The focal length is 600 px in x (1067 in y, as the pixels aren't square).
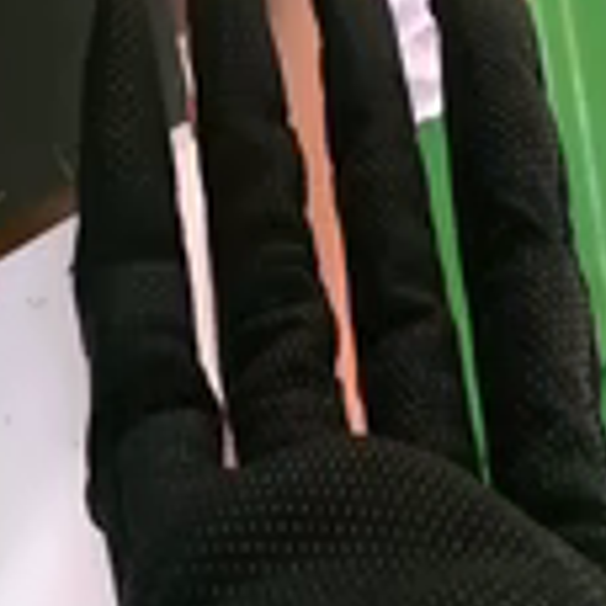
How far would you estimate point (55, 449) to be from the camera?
229mm

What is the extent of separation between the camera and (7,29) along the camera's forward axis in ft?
0.785

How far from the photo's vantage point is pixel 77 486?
237 millimetres

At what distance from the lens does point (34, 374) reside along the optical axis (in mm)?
226

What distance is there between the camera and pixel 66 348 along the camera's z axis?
244 mm

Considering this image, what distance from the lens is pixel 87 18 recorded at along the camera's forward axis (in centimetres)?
29.0

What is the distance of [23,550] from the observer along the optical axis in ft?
0.687

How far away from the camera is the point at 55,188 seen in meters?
0.252
